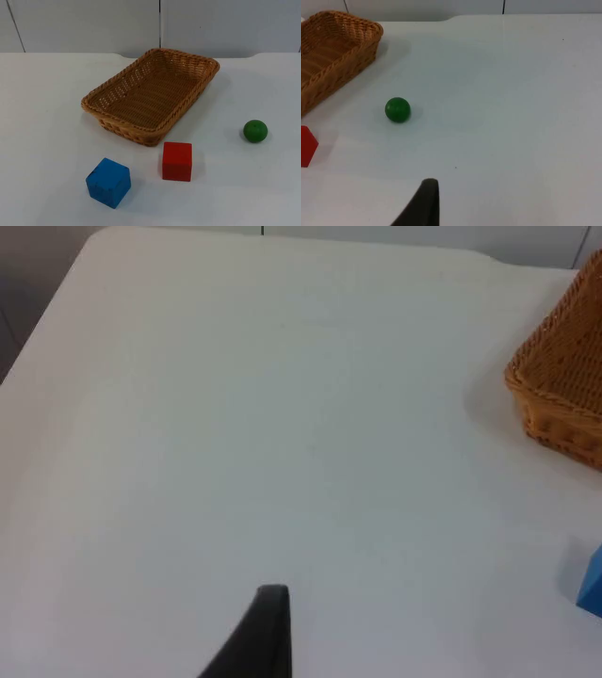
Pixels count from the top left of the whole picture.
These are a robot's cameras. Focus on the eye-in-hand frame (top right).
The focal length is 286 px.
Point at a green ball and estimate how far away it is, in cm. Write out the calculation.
Location: (397, 110)
Edges: (385, 110), (411, 110)
Apparent size = 411 - 385 = 26 px
True size ≈ 4.4 cm
Distance from the camera = focal length × true size / apparent size = 286 × 4.4 / 26 = 48.4 cm
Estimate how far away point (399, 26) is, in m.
0.715
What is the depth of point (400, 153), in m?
0.474
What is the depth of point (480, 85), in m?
0.570
